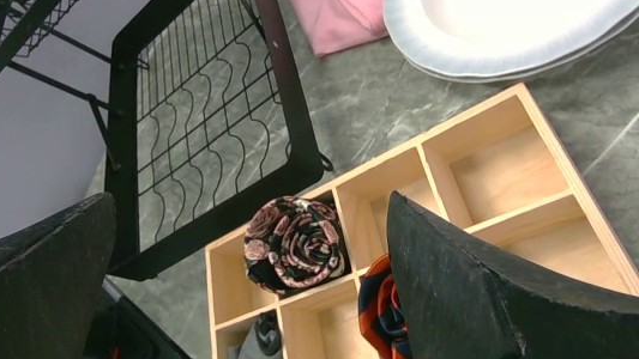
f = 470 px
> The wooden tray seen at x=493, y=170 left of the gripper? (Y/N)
N.
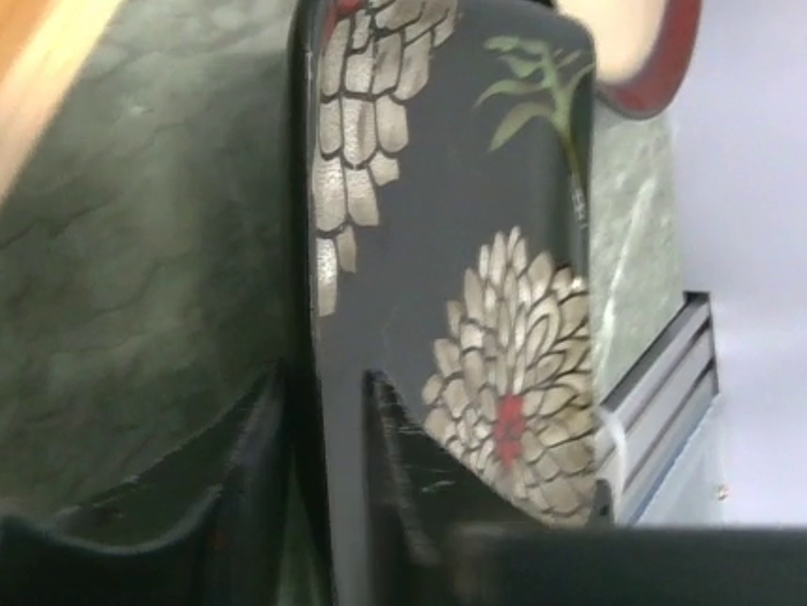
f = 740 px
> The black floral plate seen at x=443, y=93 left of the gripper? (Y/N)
N.
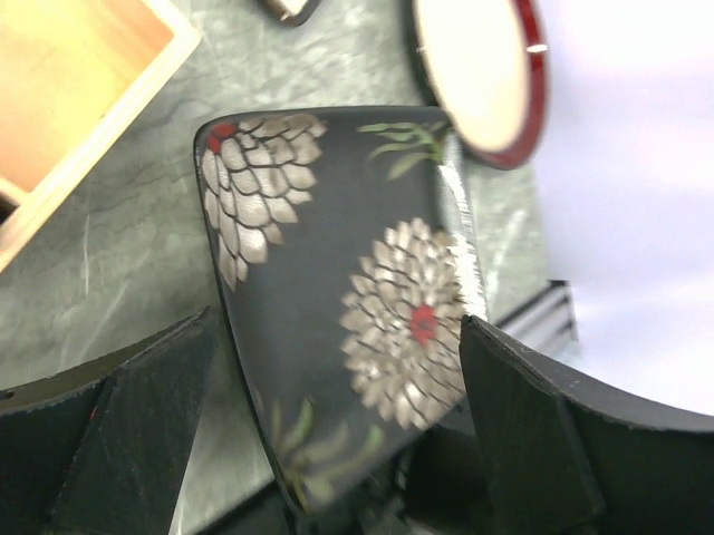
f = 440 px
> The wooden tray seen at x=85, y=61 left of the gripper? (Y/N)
Y.
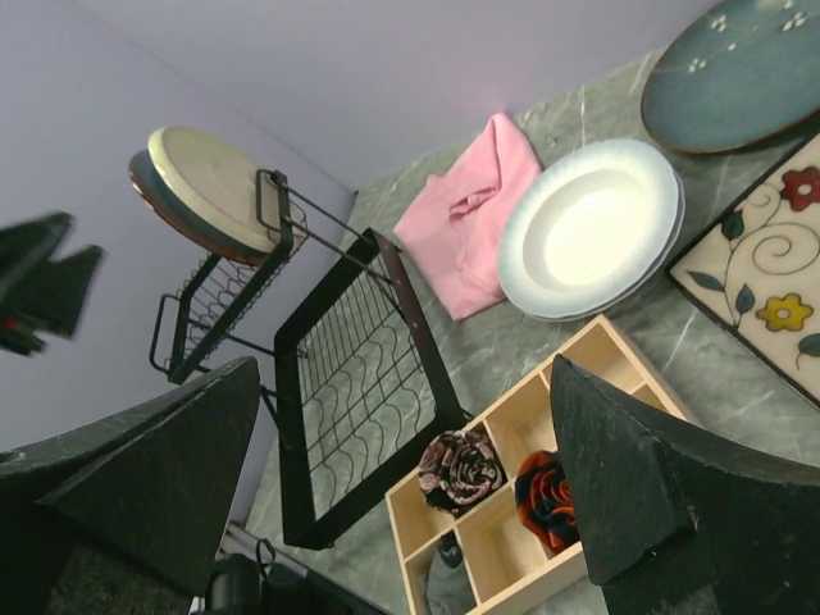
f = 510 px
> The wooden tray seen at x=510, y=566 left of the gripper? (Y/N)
N.
